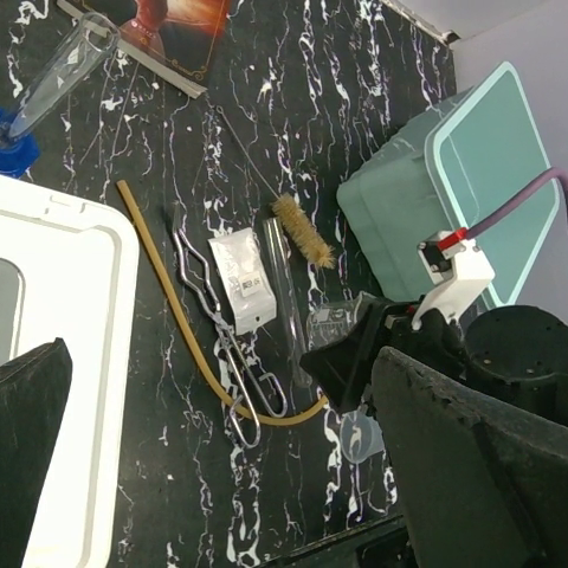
From one end to the other, the white packet is roughly 96 mm.
The dark-covered book sits 469 mm from the camera.
The distance from the camera to the brown bristle brush comes out to 541 mm.
